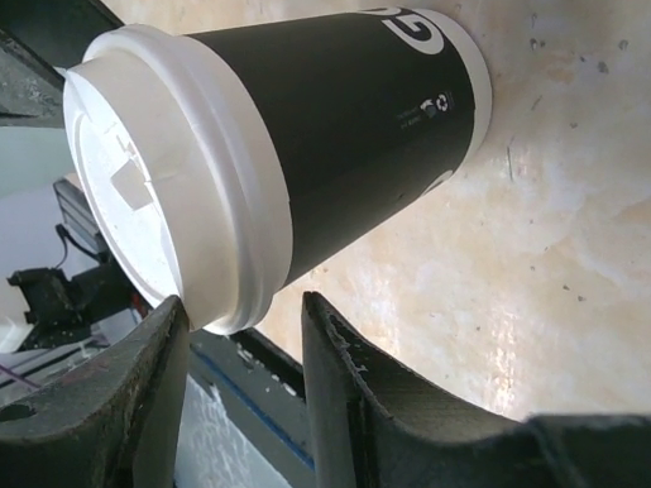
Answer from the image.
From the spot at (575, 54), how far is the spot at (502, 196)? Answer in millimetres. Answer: Best guess: 54 millimetres.
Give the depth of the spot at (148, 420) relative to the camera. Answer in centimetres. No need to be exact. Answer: About 8 centimetres.
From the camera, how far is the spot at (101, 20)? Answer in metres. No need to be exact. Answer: 0.18 metres.
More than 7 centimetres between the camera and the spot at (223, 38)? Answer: yes
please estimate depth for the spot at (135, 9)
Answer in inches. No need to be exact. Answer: Somewhere near 15 inches.
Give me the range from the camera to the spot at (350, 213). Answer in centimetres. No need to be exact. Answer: Its depth is about 15 centimetres.
